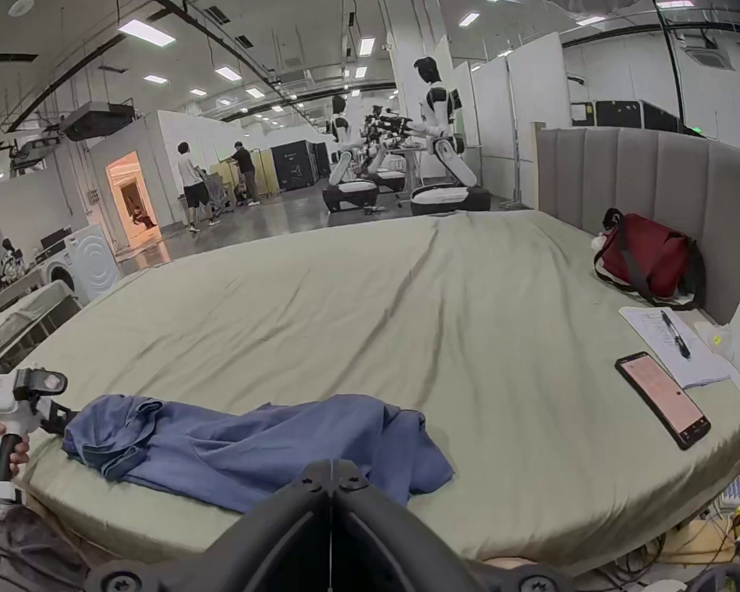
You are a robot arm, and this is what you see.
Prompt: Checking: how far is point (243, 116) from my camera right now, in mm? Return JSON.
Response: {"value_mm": 6551}

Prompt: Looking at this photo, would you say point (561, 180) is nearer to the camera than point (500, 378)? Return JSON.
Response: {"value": false}

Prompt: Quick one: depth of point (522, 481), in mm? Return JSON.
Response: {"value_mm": 222}

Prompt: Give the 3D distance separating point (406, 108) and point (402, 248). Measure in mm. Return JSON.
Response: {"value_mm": 5672}

